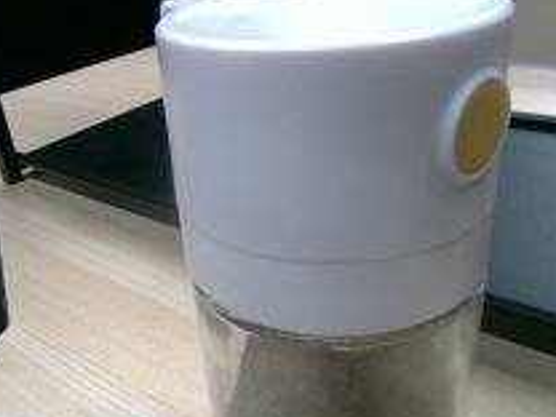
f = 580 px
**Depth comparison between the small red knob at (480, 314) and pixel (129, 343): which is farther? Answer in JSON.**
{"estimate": null}

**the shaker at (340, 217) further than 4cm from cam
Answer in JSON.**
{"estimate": true}

